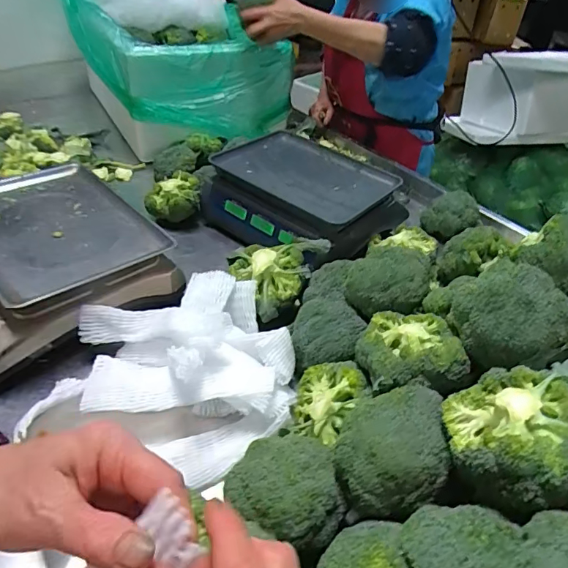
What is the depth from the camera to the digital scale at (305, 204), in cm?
95.3
